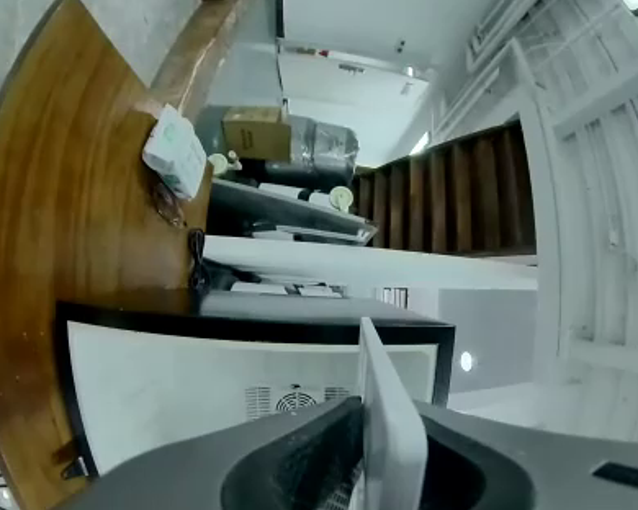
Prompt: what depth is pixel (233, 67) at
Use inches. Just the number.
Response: 68.1

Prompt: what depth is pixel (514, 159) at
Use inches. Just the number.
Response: 69.7

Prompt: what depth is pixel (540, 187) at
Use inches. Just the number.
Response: 55.9

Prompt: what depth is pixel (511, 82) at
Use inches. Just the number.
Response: 67.5

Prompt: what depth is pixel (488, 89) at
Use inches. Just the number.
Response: 80.4

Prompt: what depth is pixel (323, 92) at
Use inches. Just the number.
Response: 137.2

